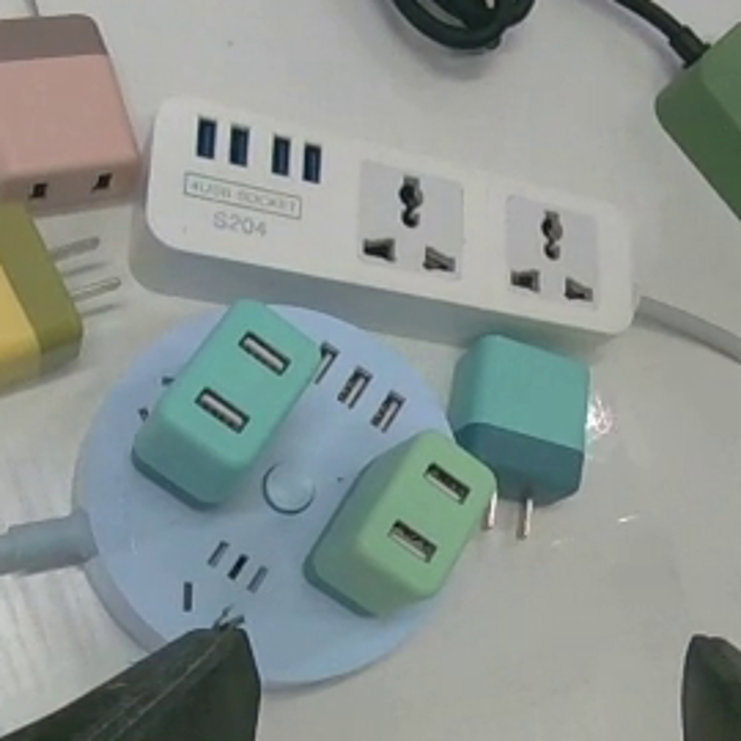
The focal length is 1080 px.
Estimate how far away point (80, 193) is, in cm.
30.6
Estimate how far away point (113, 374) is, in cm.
31.0
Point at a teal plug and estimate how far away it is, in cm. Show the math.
Position in the image: (231, 396)
Opposite edges: (168, 486), (284, 320)
Size in pixels = √((284 − 168)² + (486 − 320)²) = 203 px
Actual size ≈ 5.1 cm
Depth = focal length × actual size ÷ size in pixels = 1080 × 5.1 ÷ 203 = 27.1 cm
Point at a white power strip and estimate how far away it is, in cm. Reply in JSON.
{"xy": [262, 207], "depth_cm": 30.7}
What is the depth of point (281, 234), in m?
0.308
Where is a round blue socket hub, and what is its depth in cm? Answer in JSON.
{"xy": [177, 569], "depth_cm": 28.1}
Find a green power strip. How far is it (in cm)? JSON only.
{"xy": [739, 108], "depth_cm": 39.9}
